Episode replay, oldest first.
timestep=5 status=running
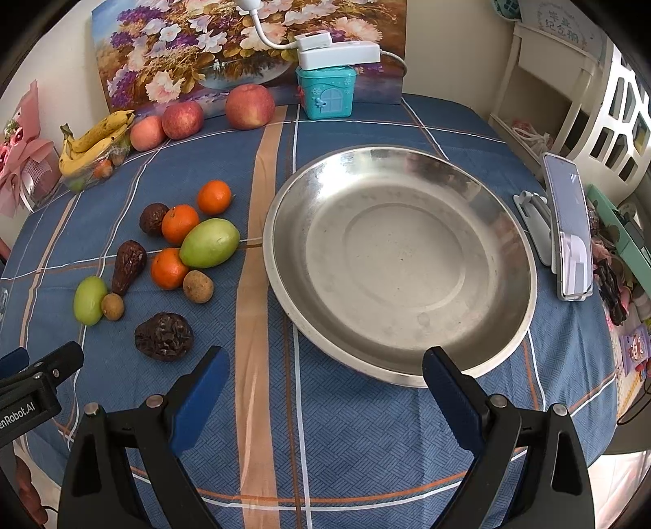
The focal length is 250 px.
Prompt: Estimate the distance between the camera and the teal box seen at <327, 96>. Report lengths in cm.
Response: 28.4 cm

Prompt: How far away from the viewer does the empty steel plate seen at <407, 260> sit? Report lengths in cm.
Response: 19.9 cm

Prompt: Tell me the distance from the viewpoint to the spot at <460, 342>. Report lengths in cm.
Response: 16.2 cm

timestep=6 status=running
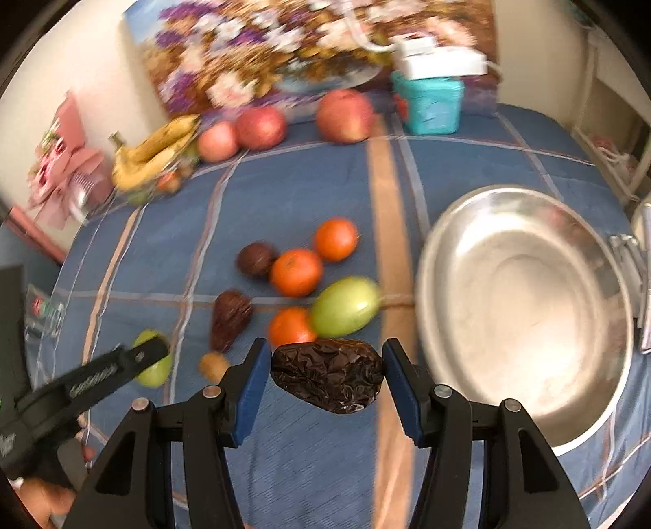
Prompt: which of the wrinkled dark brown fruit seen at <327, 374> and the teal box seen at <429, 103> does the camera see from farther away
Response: The teal box

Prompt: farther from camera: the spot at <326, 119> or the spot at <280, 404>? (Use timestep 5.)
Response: The spot at <326, 119>

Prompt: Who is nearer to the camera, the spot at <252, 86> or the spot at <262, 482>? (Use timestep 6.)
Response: The spot at <262, 482>

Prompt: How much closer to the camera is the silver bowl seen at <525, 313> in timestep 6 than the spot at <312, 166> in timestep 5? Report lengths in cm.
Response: 5.7 cm

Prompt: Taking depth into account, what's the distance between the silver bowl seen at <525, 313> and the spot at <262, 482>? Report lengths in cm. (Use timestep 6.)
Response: 24.7 cm

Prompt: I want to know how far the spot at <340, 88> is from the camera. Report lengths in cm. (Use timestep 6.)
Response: 29.3 cm

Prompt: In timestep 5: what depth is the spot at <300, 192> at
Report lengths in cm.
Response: 20.6 cm

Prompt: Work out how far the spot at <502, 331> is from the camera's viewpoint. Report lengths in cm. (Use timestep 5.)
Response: 14.5 cm

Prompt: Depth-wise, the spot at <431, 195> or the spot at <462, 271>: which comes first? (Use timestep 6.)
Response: The spot at <462, 271>

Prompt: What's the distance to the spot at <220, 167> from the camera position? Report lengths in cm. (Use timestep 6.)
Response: 33.1 cm

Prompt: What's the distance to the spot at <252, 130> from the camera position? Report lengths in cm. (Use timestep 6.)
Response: 29.3 cm

